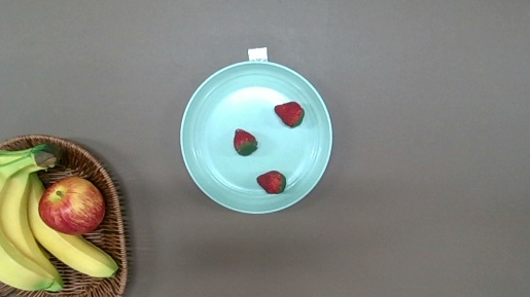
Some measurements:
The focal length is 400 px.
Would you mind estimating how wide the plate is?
I'd estimate 20 cm.
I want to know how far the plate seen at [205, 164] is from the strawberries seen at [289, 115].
Best guess: 13 cm.
